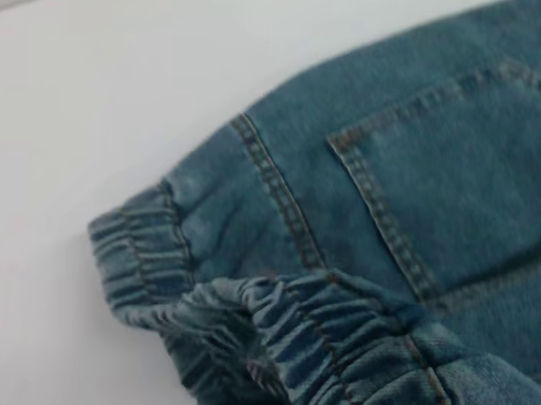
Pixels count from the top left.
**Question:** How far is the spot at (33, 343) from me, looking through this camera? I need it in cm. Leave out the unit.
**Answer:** 27.5

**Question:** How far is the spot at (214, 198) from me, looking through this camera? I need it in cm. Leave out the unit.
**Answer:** 28.3

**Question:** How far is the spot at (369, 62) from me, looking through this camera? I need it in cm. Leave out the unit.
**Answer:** 31.1

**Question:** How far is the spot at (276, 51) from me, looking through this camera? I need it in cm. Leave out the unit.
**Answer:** 34.2

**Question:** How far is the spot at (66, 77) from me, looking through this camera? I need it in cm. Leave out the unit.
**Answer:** 34.3

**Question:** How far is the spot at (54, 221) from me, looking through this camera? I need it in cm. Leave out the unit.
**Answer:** 30.1

